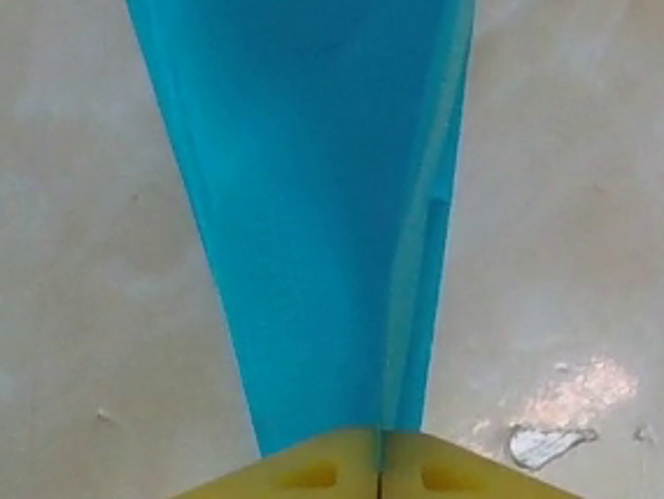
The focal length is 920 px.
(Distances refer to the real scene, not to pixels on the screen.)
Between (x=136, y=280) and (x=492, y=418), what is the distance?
47mm

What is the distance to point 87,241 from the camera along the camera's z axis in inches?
4.02

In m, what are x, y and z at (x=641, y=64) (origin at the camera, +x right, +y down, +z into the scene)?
(0.041, -0.024, 0.117)

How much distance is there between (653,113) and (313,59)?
1.88 inches

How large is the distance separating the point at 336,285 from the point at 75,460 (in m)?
0.034

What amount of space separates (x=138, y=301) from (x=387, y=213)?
0.097ft

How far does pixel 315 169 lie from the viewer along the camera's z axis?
0.102 m

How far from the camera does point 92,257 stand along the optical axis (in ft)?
0.336

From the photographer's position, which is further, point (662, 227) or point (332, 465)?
point (662, 227)

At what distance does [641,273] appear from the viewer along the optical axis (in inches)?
4.73

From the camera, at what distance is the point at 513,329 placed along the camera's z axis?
4.58 inches

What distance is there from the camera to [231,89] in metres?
0.100

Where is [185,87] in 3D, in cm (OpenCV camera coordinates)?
(-1.6, -1.8, 10.1)

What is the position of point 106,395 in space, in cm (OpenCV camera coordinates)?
(-2.5, 1.6, 10.4)

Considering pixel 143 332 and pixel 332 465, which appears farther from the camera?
pixel 143 332

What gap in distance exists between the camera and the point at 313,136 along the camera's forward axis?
0.102 metres

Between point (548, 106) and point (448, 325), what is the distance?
0.030 m

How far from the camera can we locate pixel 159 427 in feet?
0.349

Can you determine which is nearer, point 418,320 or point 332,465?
point 332,465

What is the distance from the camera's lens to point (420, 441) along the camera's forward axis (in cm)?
8.9
